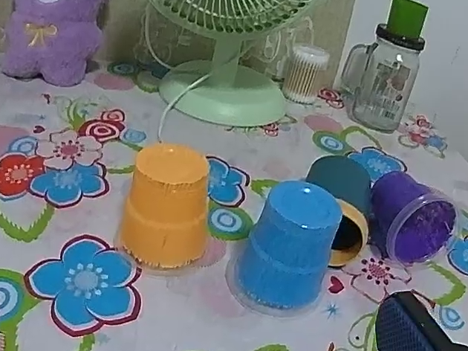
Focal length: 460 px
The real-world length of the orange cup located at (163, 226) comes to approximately 3.6 inches.
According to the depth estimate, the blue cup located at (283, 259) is 11.4 inches from the camera.
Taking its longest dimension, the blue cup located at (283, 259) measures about 3.8 inches.
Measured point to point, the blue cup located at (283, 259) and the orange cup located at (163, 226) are 3.3 inches apart.
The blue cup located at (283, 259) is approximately 2.3 inches in width.
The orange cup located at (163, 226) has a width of 2.3 inches.
